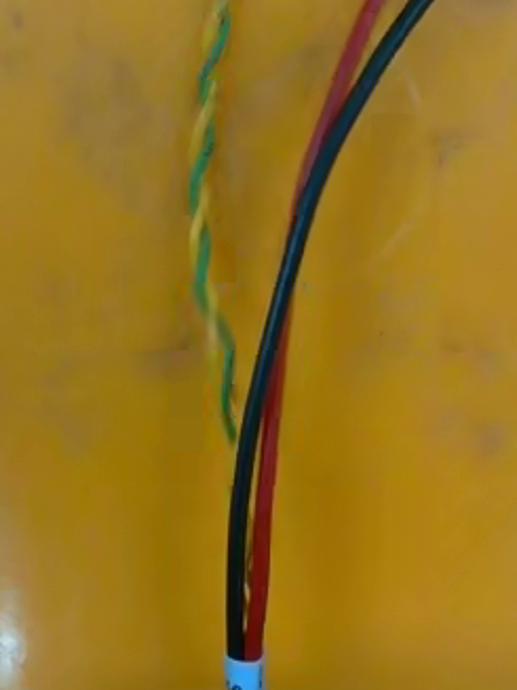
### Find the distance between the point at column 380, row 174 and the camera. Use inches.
Its depth is about 3.7 in.

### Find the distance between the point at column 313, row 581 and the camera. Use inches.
Its depth is about 4.3 in.

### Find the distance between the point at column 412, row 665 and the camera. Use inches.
Its depth is about 4.5 in.

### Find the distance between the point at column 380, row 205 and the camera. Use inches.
Its depth is about 3.7 in.

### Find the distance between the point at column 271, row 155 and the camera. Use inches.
Its depth is about 3.6 in.

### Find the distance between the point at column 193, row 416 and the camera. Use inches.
Its depth is about 4.0 in.

